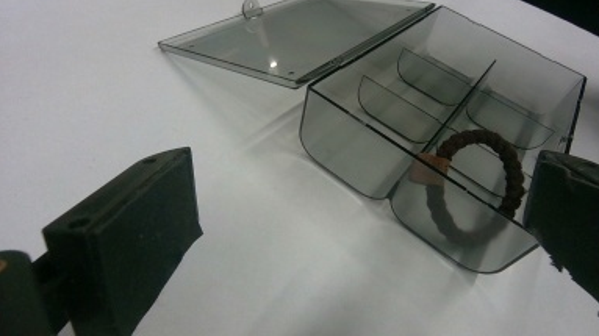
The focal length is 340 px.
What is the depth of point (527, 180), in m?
0.22
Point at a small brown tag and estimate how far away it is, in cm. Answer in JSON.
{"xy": [424, 175], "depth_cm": 15.0}
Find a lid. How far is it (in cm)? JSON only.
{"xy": [290, 39], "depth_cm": 27.6}
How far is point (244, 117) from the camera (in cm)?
20.7
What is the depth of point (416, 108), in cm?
24.9
